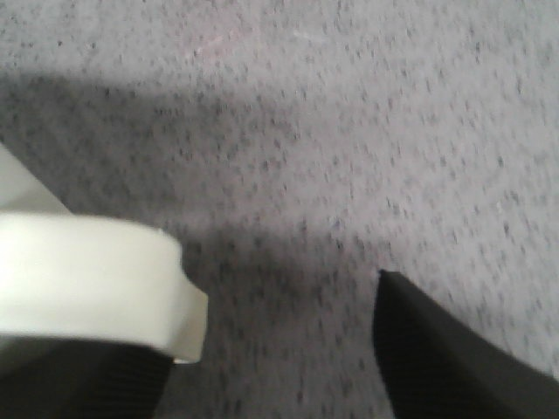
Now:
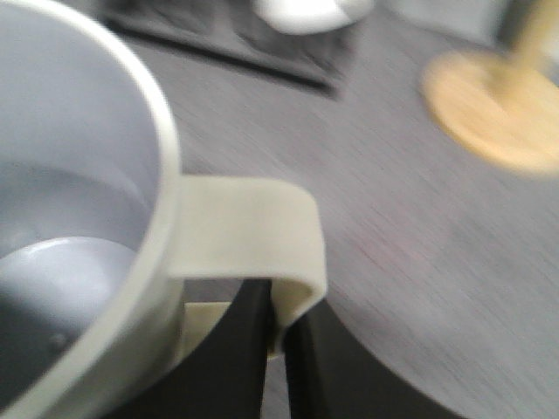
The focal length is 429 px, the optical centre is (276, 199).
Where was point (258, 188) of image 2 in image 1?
moved
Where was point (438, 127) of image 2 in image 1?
out of view
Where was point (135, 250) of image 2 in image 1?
out of view
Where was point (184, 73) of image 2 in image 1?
out of view
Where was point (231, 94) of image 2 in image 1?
out of view
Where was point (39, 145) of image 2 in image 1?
out of view
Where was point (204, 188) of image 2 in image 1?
moved
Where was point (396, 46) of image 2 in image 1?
out of view
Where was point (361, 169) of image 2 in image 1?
out of view
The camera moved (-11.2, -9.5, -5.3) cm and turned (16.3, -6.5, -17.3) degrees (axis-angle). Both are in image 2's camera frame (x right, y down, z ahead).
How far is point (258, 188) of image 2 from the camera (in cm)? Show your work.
In image 1: it moved, so can't triangulate
Estimated depth ≈ 8.6 cm
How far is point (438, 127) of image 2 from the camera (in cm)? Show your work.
In image 1: out of view, so can't triangulate
Estimated depth ≈ 38.0 cm
